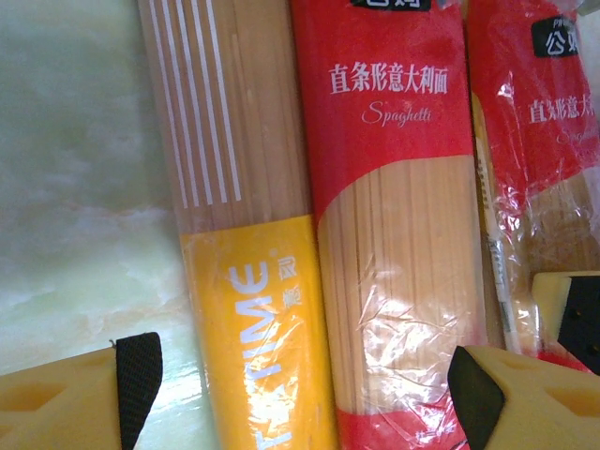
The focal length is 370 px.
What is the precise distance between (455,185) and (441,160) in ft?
0.05

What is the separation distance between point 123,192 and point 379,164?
110 mm

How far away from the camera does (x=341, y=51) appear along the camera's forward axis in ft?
0.50

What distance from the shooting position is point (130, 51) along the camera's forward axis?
0.16m

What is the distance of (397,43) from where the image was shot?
6.21 inches

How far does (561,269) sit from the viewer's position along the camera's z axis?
0.21 meters

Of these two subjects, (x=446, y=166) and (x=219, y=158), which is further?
(x=446, y=166)

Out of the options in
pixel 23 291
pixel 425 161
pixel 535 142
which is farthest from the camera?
pixel 535 142

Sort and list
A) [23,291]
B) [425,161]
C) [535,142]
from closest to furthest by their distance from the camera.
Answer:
[23,291]
[425,161]
[535,142]

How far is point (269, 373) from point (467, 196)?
12.6cm

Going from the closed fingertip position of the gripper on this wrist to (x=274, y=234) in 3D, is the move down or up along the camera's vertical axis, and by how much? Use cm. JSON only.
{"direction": "up", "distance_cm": 2.6}

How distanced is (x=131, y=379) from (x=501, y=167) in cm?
19.6

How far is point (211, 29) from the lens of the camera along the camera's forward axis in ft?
0.47

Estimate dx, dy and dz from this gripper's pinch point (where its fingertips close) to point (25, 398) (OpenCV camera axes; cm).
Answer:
(-5.3, 0.3, -2.6)

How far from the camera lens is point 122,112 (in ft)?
0.51

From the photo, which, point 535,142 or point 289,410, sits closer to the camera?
point 289,410

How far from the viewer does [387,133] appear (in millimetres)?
158

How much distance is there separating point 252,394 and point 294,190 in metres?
0.09

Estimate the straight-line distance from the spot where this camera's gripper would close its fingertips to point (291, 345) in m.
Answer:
0.07

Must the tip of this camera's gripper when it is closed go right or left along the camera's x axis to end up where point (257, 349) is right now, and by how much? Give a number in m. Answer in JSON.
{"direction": "left", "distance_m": 0.019}

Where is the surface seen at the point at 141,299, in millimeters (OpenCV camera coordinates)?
(-70, 33, 161)

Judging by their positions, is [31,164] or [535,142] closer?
[31,164]

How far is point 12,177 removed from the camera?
0.14 meters

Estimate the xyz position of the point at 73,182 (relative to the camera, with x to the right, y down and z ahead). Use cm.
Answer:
(-9.2, -1.7, 14.8)

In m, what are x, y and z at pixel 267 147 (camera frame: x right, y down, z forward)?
(-0.014, -0.032, 0.155)

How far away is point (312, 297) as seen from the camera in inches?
6.59
